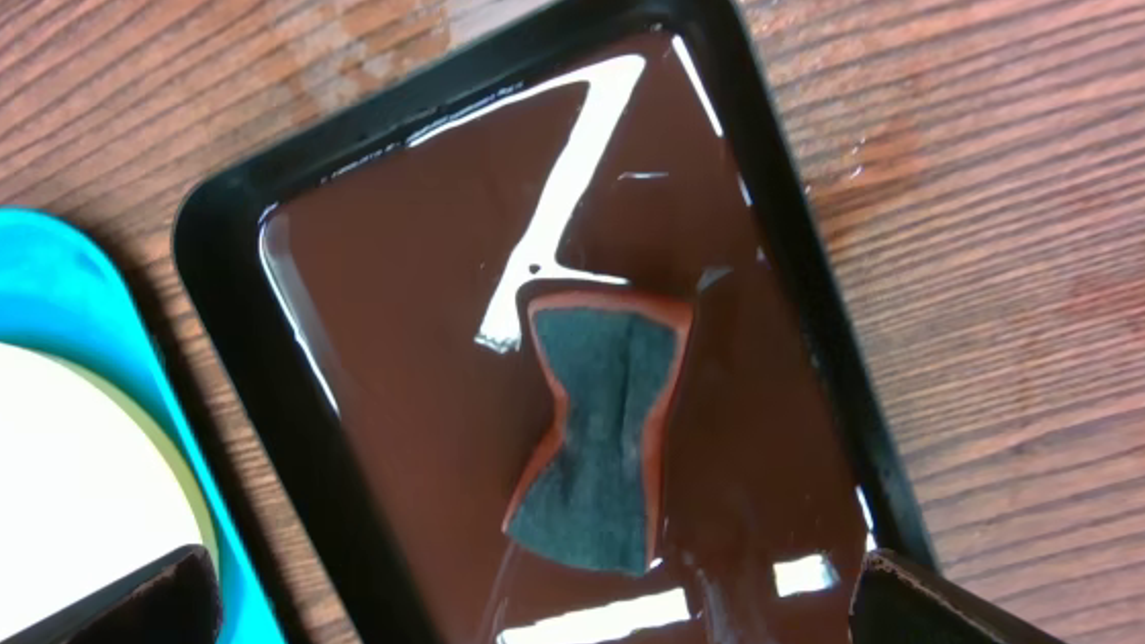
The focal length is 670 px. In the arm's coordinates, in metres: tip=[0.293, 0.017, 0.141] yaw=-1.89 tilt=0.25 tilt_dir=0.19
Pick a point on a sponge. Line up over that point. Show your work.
Sponge: at (600, 436)
Spot straight below the gripper: (581, 371)
Gap right in the picture ~ 0.007 m
Gap up in the picture ~ -0.021 m
Picture right, in the arm's axes = (cos(yaw), sin(yaw)) = (cos(-1.89), sin(-1.89)) = (-0.314, -0.949)
Picture up, in the arm's axes = (-sin(yaw), cos(yaw)) = (0.949, -0.314)
Move = gap right * picture right + gap up * picture up = 0.007 * (-0.314, -0.949) + (-0.021) * (0.949, -0.314) = (-0.022, 0.000) m
Goal = tip + move = (0.293, 0.017) + (-0.022, 0.000) = (0.271, 0.017) m
Distance to move = sqrt((-0.022)**2 + 0.000**2) = 0.022 m
Lined up before the move (within 0.02 m)? 0.022 >= 0.02, so no
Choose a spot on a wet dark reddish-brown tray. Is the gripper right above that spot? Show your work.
Wet dark reddish-brown tray: at (395, 244)
Spot straight below the gripper: (581, 371)
Gap right in the picture ~ -0.069 m
Gap up in the picture ~ 0.038 m
Picture right, in the arm's axes = (cos(yaw), sin(yaw)) = (cos(-1.89), sin(-1.89)) = (-0.314, -0.949)
Picture up, in the arm's axes = (-sin(yaw), cos(yaw)) = (0.949, -0.314)
Move = gap right * picture right + gap up * picture up = -0.069 * (-0.314, -0.949) + 0.038 * (0.949, -0.314) = (0.058, 0.054) m
Goal = tip + move = (0.293, 0.017) + (0.058, 0.054) = (0.351, 0.071) m
Distance to move = sqrt(0.058**2 + 0.054**2) = 0.079 m
Lined up (within 0.02 m)? 0.079 >= 0.02, so no
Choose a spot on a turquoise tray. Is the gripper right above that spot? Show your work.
Turquoise tray: at (109, 324)
Spot straight below the gripper: (581, 371)
Gap right in the picture ~ -0.192 m
Gap up in the picture ~ 0.005 m
Picture right, in the arm's axes = (cos(yaw), sin(yaw)) = (cos(-1.89), sin(-1.89)) = (-0.314, -0.949)
Picture up, in the arm's axes = (-sin(yaw), cos(yaw)) = (0.949, -0.314)
Move = gap right * picture right + gap up * picture up = -0.192 * (-0.314, -0.949) + 0.005 * (0.949, -0.314) = (0.065, 0.181) m
Goal = tip + move = (0.293, 0.017) + (0.065, 0.181) = (0.358, 0.198) m
Distance to move = sqrt(0.065**2 + 0.181**2) = 0.192 m
Lined up (within 0.02 m)? 0.192 >= 0.02, so no
